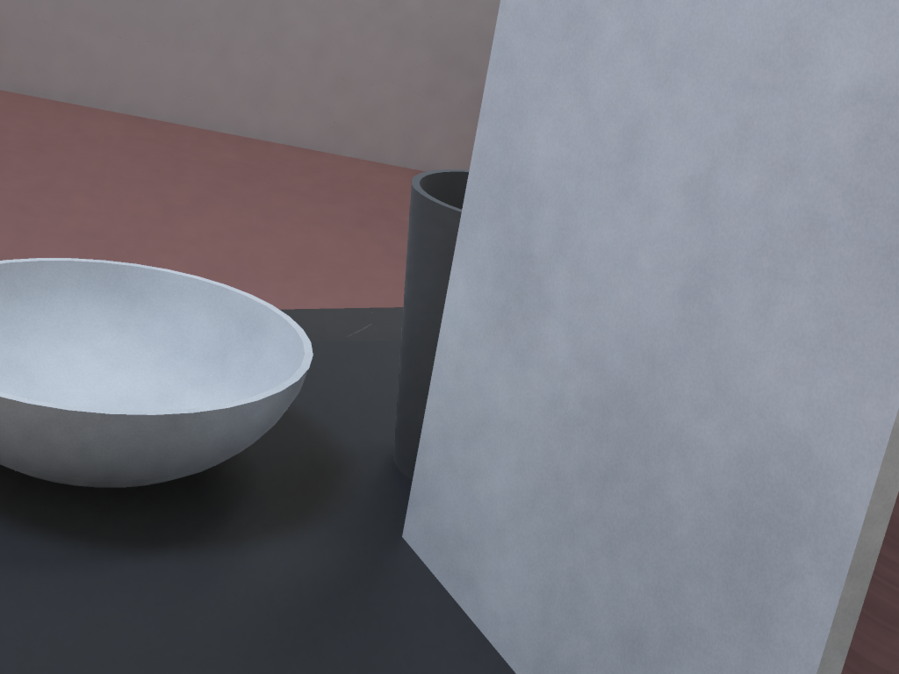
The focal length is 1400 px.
**Who's closer to the camera, the bowl located at 136,365 or the point at 240,406? Answer in a sentence.**
Of the bowl located at 136,365 and the point at 240,406, the one in front from the camera's view is the point at 240,406.

**How far from the camera would you say the point at 584,484 is? Tell me briefly.**
The point at 584,484 sits 38.4 cm from the camera.

**What's the length of the vector from the bowl located at 136,365 to the point at 894,91? Answer in a sentence.**
The estimated distance from the point at 894,91 to the bowl located at 136,365 is 34.8 cm.

